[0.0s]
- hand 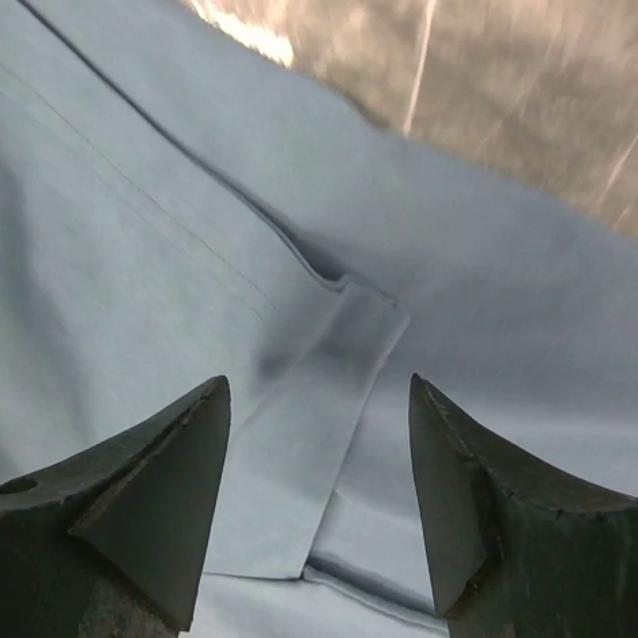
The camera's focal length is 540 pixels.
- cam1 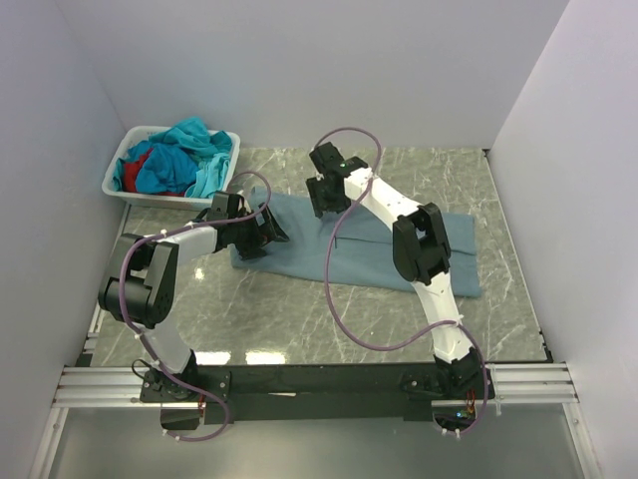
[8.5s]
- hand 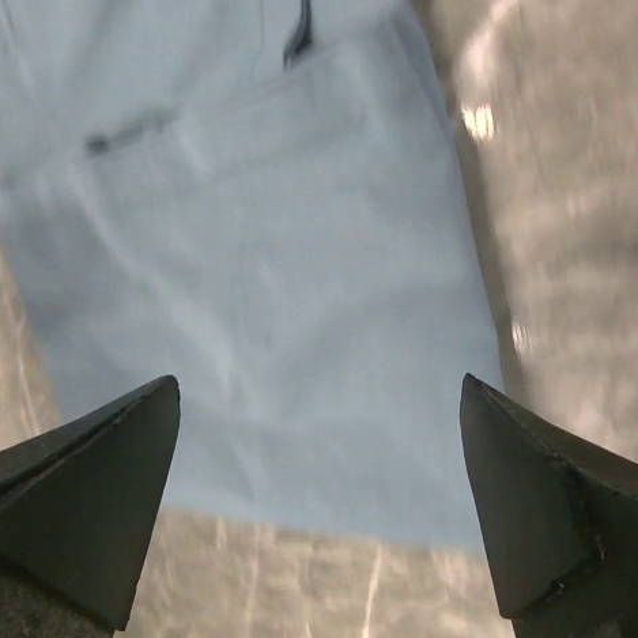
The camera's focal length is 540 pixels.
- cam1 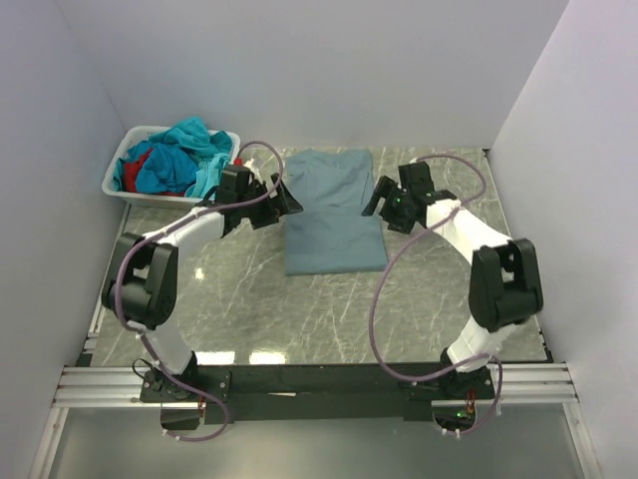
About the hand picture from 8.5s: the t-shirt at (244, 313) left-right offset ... Left: 1.7 in
